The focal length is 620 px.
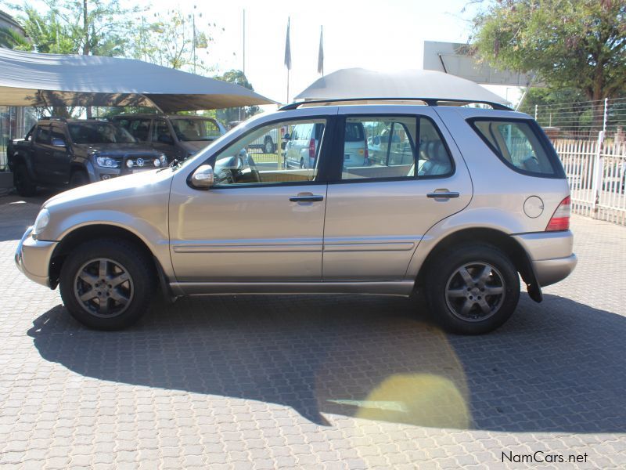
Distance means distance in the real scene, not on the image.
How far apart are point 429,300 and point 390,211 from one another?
82 cm

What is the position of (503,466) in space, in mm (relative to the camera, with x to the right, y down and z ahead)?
(1000, 1214, 3270)

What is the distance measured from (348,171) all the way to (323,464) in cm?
250

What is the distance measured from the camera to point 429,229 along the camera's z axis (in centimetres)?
505

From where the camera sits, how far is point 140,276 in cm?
510

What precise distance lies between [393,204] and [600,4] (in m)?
15.0

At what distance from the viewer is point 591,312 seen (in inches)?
237

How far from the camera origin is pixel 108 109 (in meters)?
30.7

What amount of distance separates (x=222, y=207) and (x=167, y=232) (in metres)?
0.49

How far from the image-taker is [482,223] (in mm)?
5047

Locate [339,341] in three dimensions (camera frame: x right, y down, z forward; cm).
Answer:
(21, 87, 509)

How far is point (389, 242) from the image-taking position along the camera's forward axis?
505 centimetres

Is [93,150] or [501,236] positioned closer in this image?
[501,236]

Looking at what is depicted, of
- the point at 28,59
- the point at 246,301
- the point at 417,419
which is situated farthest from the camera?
the point at 28,59

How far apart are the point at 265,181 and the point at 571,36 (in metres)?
16.8

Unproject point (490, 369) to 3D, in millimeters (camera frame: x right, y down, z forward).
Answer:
(1290, 977, 4531)

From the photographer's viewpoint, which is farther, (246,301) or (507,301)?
(246,301)

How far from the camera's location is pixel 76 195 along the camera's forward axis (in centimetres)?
523

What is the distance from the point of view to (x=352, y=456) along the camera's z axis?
3354 mm

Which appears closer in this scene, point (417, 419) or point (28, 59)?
point (417, 419)

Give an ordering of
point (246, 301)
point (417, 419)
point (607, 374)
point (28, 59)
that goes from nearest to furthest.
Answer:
point (417, 419), point (607, 374), point (246, 301), point (28, 59)

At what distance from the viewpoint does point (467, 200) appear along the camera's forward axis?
505 centimetres

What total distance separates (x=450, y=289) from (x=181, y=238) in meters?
2.24
